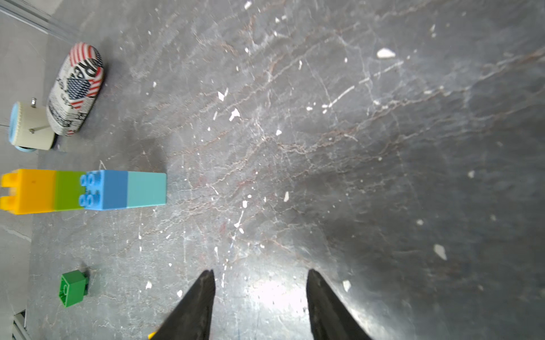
left-right and up-down from the tool axis to the small green square brick at pixel (69,189) = 16.4 centimeters left and 0.3 centimeters up
required end effector move to reach the yellow brick at pixel (37,188) = 17.4 centimeters left, 1.1 centimeters up and 6.1 centimeters forward
the small green square brick at pixel (69,189) camera depth = 16.1 centimeters
